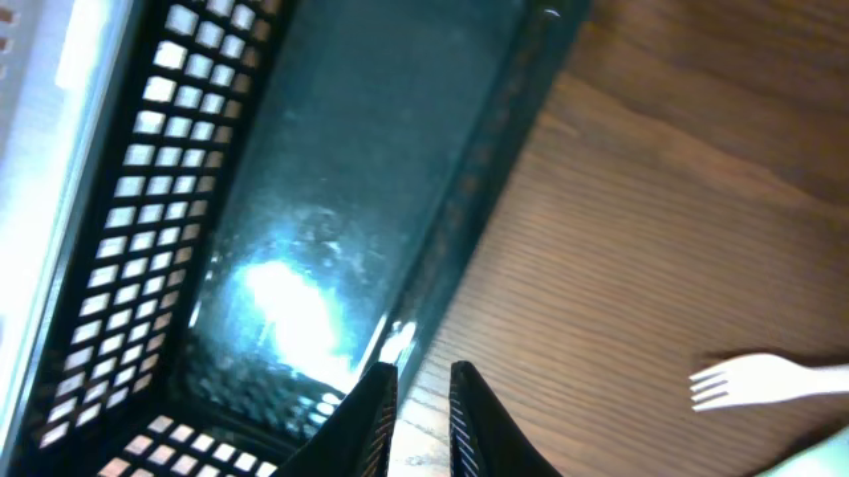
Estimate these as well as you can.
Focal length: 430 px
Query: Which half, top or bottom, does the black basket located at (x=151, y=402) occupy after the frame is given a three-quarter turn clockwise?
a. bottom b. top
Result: a.
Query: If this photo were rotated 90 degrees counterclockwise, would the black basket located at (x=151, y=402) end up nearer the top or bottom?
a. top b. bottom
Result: b.
